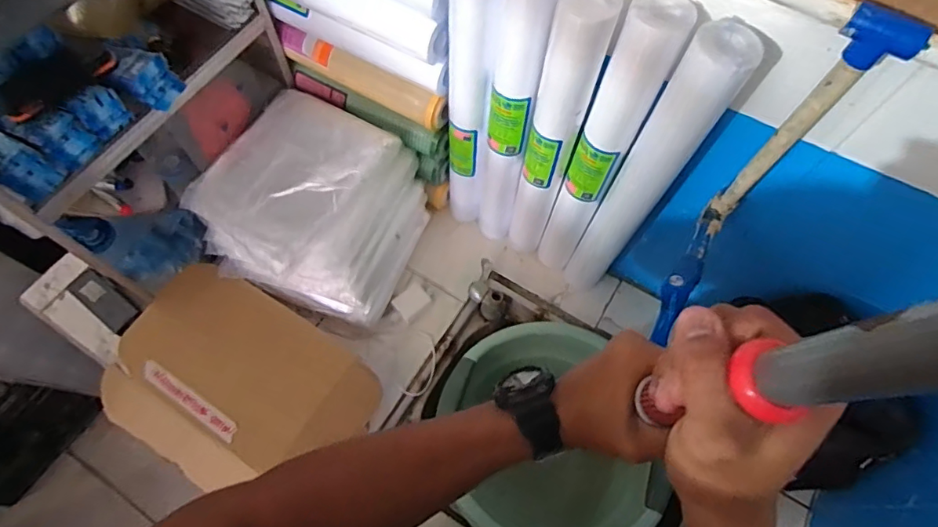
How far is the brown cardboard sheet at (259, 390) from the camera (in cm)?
75.0
